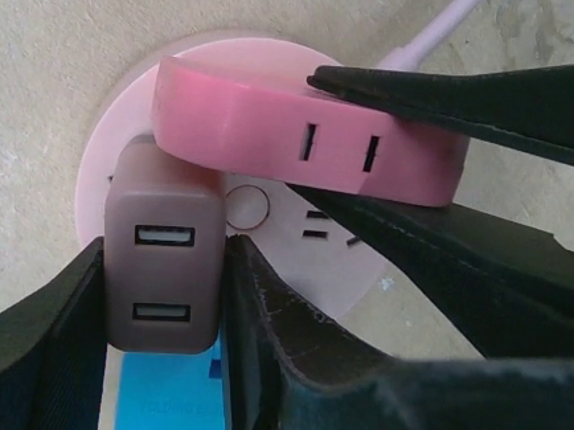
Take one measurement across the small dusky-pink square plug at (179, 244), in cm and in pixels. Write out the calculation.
Physical span: about 2.5 cm
Edge pixels: (105, 243), (224, 246)
Span in pixels = sqrt((224 - 105)^2 + (246 - 243)^2) = 119 px
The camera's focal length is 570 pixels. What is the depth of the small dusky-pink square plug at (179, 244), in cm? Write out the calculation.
Distance = focal length * physical span / span in pixels = 570 * 2.5 / 119 = 12.0 cm
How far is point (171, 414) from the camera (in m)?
0.161
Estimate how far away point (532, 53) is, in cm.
20.5
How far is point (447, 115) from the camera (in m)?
0.095
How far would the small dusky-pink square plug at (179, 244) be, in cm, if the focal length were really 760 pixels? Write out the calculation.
Distance = focal length * physical span / span in pixels = 760 * 2.5 / 119 = 16.0 cm
